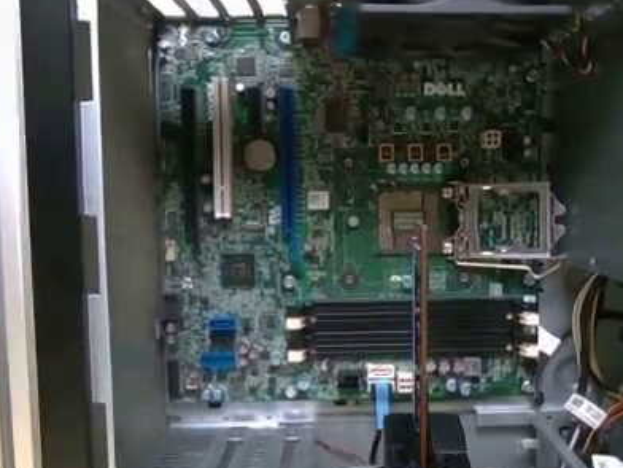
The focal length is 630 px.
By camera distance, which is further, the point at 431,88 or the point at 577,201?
the point at 431,88

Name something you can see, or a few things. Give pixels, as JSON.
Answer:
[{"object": "ram", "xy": [420, 315]}]

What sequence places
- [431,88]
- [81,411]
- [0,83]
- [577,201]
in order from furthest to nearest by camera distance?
[0,83], [431,88], [577,201], [81,411]

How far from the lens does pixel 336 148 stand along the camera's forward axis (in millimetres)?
403

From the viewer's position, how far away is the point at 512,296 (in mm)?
400

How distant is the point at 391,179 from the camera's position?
402 millimetres

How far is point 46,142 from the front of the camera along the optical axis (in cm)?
25.5

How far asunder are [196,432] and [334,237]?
0.518 feet

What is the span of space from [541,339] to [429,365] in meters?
0.08

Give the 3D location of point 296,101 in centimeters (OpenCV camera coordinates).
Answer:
(-0.9, -8.4, 40.3)

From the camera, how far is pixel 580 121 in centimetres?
34.9

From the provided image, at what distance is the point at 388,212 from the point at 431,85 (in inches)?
3.37

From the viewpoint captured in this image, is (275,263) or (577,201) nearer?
(577,201)

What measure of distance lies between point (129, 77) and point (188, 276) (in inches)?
4.99

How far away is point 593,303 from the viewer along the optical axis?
1.298 ft

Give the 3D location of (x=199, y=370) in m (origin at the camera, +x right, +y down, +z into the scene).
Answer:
(-0.072, 0.088, 0.416)

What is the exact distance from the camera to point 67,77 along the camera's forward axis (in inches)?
9.95

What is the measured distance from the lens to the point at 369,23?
27.3 cm
